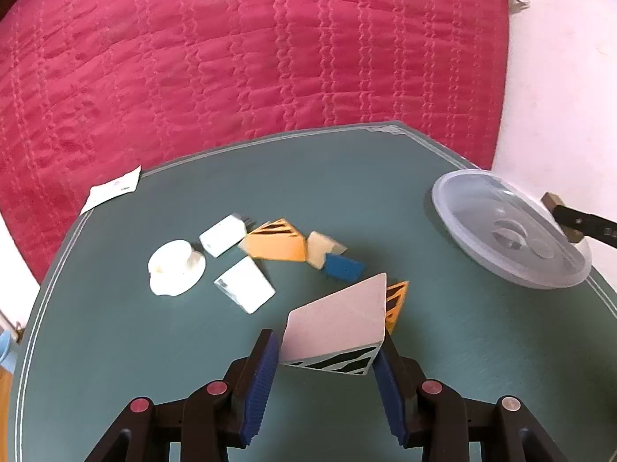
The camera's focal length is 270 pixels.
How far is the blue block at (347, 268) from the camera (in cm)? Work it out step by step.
Actual span ≈ 3.4 cm
Opposite edges: (325, 261), (361, 274)
Apparent span = √((361 - 325)² + (274 - 261)²) = 38 px
Distance from the camera = focal length · actual span / apparent span = 270 · 3.4 / 38 = 24.2 cm
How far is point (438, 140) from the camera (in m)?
0.73
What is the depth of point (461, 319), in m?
0.21
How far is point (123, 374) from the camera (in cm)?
17.4
